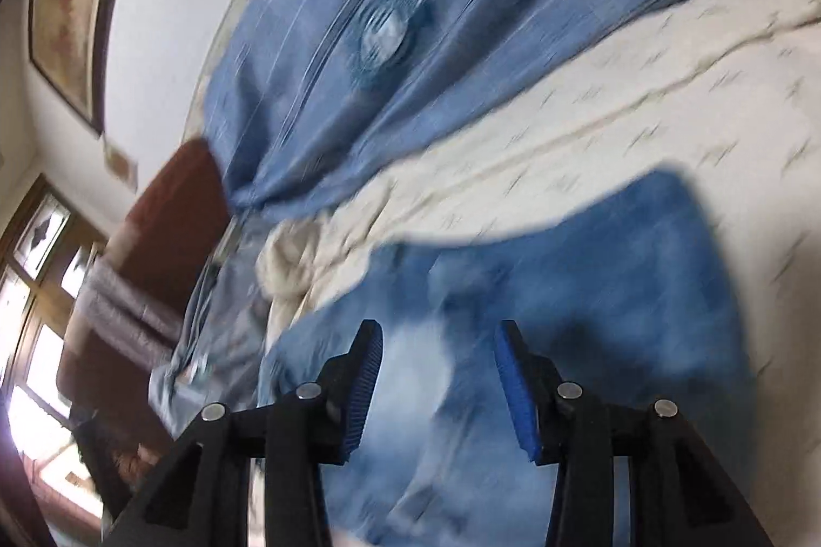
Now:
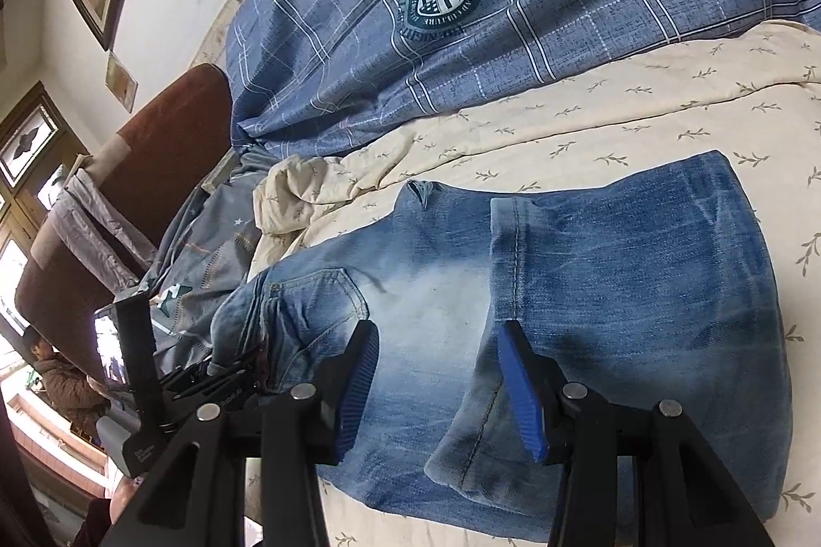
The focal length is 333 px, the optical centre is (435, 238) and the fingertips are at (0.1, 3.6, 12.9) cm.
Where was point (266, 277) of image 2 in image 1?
[281, 341]
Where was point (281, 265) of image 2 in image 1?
[293, 328]
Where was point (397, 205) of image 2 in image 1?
[367, 272]
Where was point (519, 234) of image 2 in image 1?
[465, 293]
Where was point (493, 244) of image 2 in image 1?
[443, 305]
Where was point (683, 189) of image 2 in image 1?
[617, 232]
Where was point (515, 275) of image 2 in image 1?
[466, 332]
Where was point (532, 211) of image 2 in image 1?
[475, 268]
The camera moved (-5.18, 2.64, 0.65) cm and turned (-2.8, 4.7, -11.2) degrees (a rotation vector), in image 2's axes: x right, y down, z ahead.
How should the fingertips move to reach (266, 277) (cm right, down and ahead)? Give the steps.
Same point in image 1: (281, 341)
Lens distortion: too large to triangulate
Depth ≈ 31.2 cm
Right of the camera ≈ -17.6 cm
Down from the camera ≈ 4.1 cm
From the fingertips = (right, down, depth) - fingertips = (-17.6, 4.1, 31.2) - (0.1, 3.6, 12.9) = (-17.7, 0.5, 18.3) cm
Is that point where the fingertips would close? no
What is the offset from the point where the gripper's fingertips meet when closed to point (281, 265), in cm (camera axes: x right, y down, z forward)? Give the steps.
Same point in image 1: (293, 328)
Lens distortion: too large to triangulate
Depth ≈ 31.5 cm
Right of the camera ≈ -15.9 cm
Down from the camera ≈ 2.7 cm
From the fingertips = (right, down, depth) - fingertips = (-15.9, 2.7, 31.5) - (0.1, 3.6, 12.9) = (-16.0, -0.9, 18.6) cm
Is that point where the fingertips would close? no
